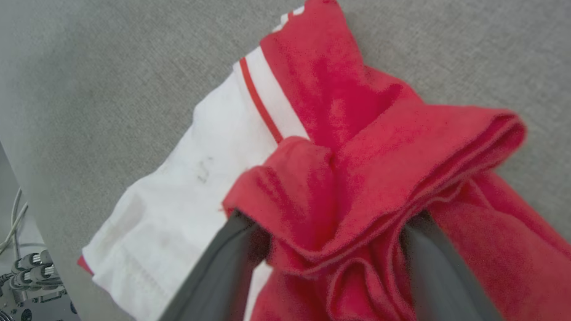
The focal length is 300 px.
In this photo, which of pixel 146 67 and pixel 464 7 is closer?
pixel 464 7

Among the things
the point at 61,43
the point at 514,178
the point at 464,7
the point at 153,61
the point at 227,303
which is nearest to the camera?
the point at 227,303

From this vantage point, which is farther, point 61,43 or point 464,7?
point 61,43

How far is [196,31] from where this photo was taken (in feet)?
0.66

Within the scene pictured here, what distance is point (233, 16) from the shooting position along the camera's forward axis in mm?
191

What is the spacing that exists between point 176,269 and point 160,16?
0.17 metres

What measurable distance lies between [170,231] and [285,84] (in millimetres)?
88

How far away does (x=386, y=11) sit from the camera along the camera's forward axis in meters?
0.15

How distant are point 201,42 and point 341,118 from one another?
0.12 m

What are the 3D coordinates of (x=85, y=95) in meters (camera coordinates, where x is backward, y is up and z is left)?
(-0.235, 0.047, 0.144)

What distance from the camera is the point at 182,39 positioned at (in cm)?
20.4

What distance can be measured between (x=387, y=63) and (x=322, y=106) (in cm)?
4.2

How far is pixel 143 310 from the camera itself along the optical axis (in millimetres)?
142

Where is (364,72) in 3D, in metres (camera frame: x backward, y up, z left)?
(-0.131, 0.040, -0.035)

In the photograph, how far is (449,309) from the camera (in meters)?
0.06

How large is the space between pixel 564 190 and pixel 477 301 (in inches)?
3.09

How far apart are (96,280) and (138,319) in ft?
0.09

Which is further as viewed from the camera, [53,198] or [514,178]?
[53,198]

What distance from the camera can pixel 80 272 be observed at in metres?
0.20

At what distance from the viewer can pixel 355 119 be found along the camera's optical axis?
0.419 ft

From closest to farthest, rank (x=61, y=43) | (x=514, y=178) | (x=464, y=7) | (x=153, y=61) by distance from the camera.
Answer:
(x=514, y=178)
(x=464, y=7)
(x=153, y=61)
(x=61, y=43)

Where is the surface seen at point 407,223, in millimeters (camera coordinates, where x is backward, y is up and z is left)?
(-82, -18, -35)

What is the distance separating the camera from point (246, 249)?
0.265 ft
